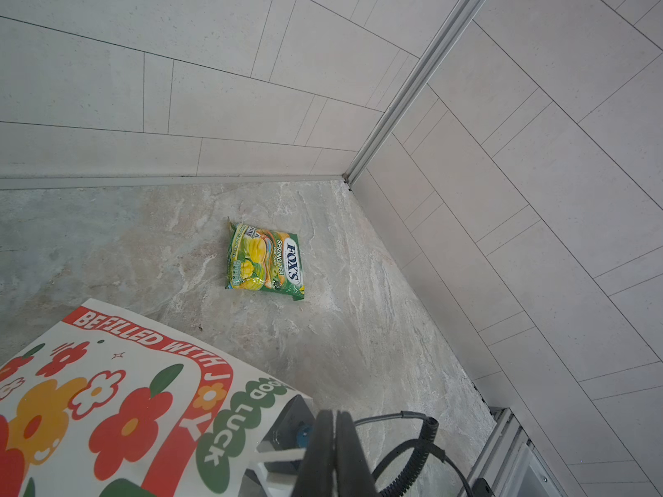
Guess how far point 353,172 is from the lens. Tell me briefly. I'd estimate 0.871m.
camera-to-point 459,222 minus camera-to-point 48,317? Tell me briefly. Approximately 0.354m.
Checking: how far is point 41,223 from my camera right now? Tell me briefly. About 0.386m from the camera.
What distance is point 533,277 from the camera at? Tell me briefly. It's roughly 0.600m from the lens.
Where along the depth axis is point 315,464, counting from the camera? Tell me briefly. Roughly 0.065m.
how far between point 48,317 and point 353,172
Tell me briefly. Somewhere around 0.739m.
